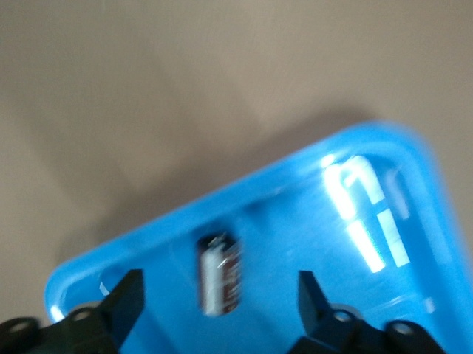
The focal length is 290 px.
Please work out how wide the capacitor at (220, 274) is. Approximately 30mm
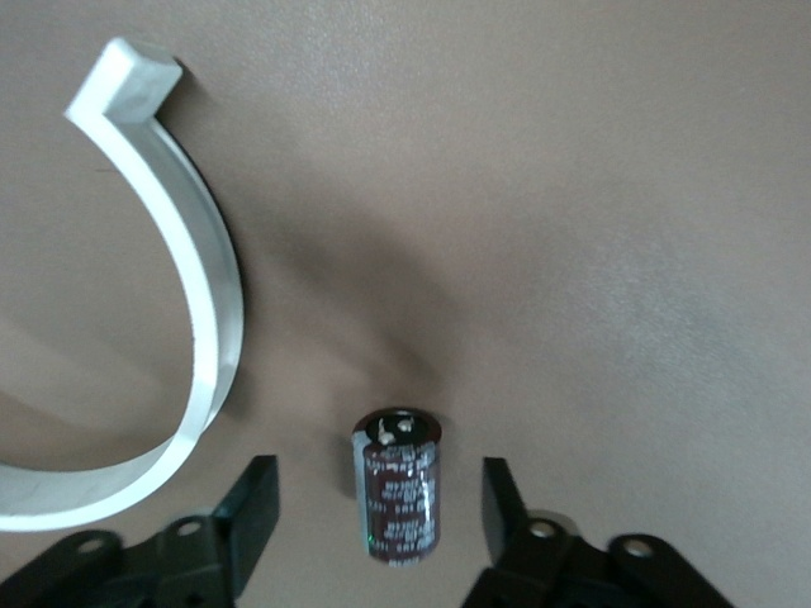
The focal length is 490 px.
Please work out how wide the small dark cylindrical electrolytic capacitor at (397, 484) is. Approximately 28mm
